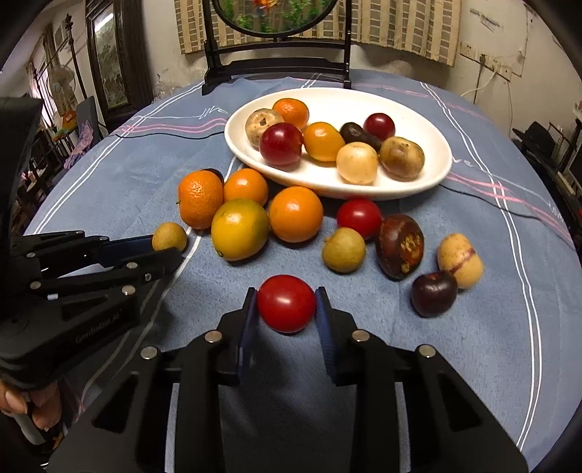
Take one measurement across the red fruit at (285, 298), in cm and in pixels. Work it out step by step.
True size: about 3.2 cm
Edges: (284, 274), (288, 334)
Size in pixels = sqrt((288 - 284)^2 + (334 - 274)^2) = 60 px
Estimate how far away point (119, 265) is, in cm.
10.0
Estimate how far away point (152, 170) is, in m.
0.231
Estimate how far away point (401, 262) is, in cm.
12.5
